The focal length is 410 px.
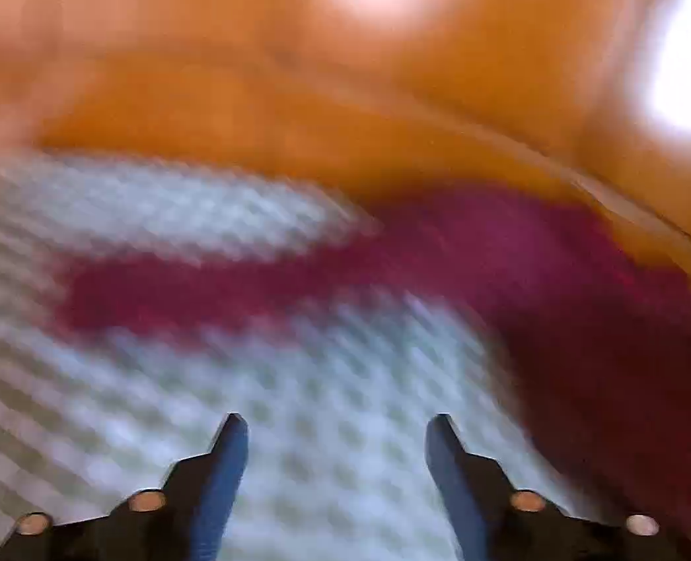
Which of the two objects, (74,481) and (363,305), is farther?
(363,305)

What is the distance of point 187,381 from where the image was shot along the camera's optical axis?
0.717ft

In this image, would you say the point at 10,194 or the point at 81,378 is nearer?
the point at 81,378

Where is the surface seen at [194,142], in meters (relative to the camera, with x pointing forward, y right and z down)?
(0.499, -0.198, -0.189)

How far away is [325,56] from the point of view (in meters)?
0.429

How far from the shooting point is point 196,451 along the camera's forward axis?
0.603ft

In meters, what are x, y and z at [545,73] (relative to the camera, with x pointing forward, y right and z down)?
(0.396, 0.233, -0.249)

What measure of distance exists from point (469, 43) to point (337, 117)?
0.182 m

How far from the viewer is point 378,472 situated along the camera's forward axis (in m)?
0.200

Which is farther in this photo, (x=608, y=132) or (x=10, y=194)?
(x=608, y=132)

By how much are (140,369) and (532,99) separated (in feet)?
1.570

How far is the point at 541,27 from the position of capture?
14.43 inches

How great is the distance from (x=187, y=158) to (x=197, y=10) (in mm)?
204

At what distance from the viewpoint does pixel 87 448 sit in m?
0.164

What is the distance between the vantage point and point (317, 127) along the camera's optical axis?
1.563ft

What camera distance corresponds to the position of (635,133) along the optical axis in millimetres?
402

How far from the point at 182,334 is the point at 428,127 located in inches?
14.38

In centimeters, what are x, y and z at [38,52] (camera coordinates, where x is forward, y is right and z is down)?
(42.7, -46.7, -37.5)

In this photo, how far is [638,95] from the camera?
376 millimetres

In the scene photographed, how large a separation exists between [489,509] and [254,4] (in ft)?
1.700

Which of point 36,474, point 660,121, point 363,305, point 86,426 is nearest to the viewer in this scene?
point 36,474

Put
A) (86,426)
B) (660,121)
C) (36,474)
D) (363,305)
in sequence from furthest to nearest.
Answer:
(660,121) → (363,305) → (86,426) → (36,474)

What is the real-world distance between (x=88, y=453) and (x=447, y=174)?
46.4cm
